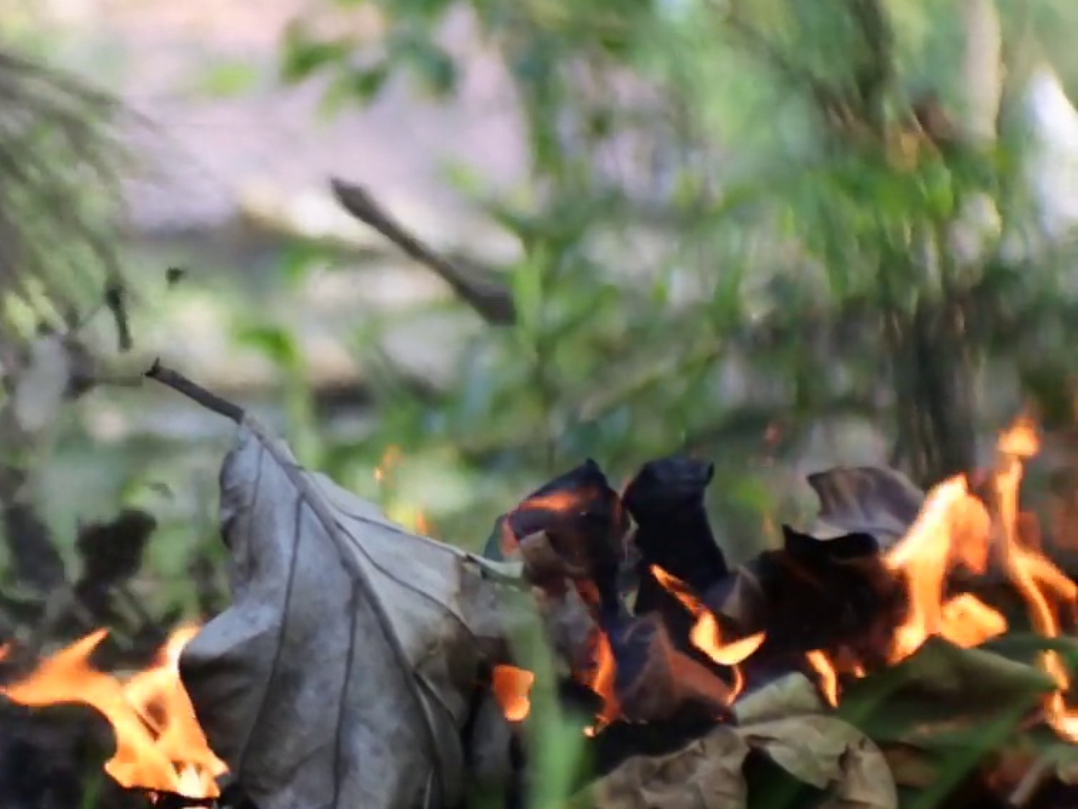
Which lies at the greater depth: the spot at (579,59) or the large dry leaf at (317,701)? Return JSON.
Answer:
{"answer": "spot at (579,59)"}
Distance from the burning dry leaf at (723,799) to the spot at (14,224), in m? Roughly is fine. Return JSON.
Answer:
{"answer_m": 0.8}
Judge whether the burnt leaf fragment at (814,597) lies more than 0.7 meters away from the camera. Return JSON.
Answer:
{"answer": true}
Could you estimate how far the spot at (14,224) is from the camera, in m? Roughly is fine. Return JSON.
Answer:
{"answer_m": 1.9}
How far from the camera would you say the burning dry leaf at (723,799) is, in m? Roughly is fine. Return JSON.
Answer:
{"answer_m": 1.3}
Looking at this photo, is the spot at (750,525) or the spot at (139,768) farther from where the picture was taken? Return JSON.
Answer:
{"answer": "spot at (750,525)"}
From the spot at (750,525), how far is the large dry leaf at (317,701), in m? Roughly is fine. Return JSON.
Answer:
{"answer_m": 0.5}
